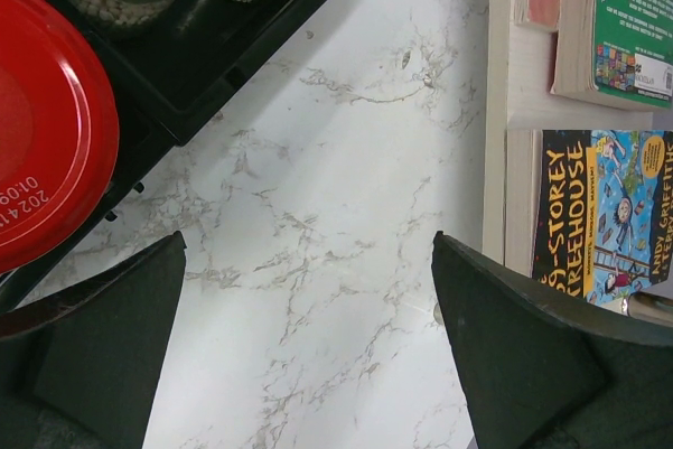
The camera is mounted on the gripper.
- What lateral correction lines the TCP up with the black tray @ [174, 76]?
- Left: 7.2 centimetres.
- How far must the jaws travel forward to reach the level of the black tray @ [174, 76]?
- About 11.7 centimetres.
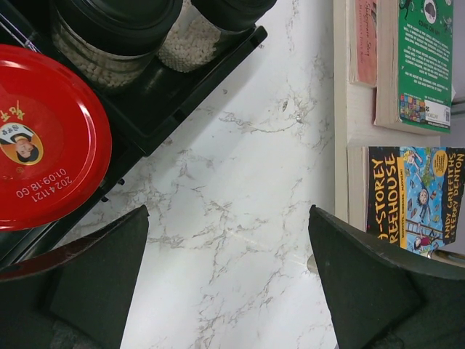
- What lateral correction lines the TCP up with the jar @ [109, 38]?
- Left: 5.9 centimetres.
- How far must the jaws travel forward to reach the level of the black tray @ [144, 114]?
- About 12.3 centimetres.
